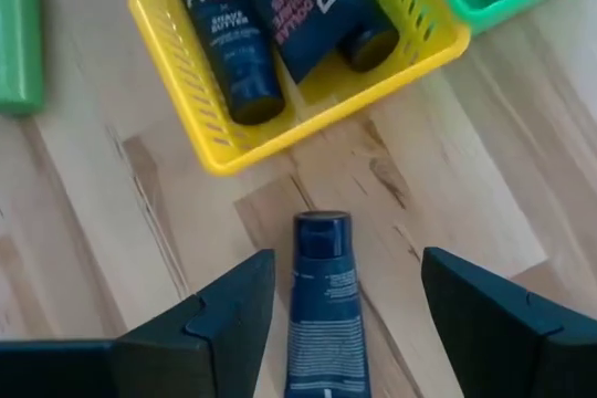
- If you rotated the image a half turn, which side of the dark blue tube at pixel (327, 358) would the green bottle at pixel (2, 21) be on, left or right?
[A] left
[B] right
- B
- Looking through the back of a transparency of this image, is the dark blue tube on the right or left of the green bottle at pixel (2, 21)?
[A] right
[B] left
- B
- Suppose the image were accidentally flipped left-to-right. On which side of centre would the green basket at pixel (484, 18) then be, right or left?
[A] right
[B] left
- B
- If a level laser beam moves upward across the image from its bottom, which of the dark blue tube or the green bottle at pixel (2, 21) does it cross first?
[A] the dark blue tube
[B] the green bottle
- A
